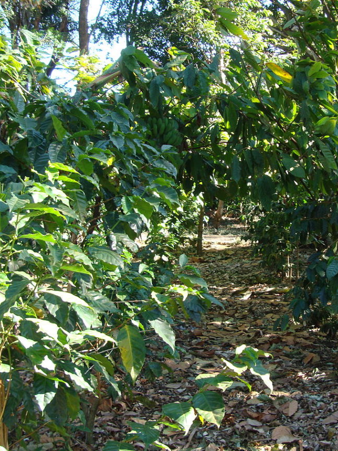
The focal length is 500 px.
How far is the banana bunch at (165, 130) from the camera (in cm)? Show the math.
Edges: (150, 133), (181, 133)
Real span ≈ 16.8 cm
Span in pixels = 181 − 150 = 31 px
Depth = focal length × real span / span in pixels = 500 × 16.8 / 31 = 271.0 cm
